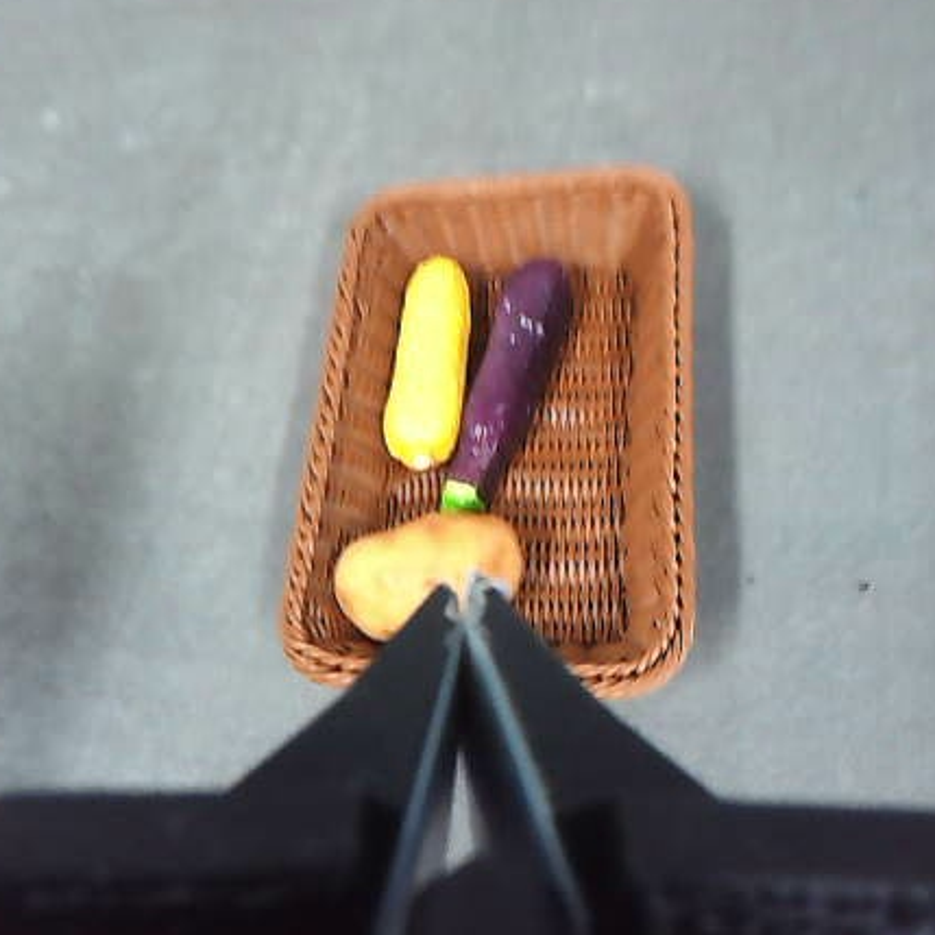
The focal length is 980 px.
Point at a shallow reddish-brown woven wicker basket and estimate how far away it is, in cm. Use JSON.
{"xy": [596, 495], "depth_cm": 51.9}
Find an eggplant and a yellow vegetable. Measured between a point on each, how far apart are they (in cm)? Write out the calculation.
Eggplant: at (537, 295), depth ≈ 52.8 cm
Yellow vegetable: at (436, 321), depth ≈ 53.8 cm
Offset across the image ≈ 5.6 cm
Depth offset = 53.8 - 52.8 = 1.0 cm
Straight-line distance = √(offset across the image² + depth offset²) = √(5.6² + 1.0²) = 5.7 cm
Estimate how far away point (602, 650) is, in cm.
46.4
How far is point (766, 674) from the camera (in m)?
0.474
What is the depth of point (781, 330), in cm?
55.3
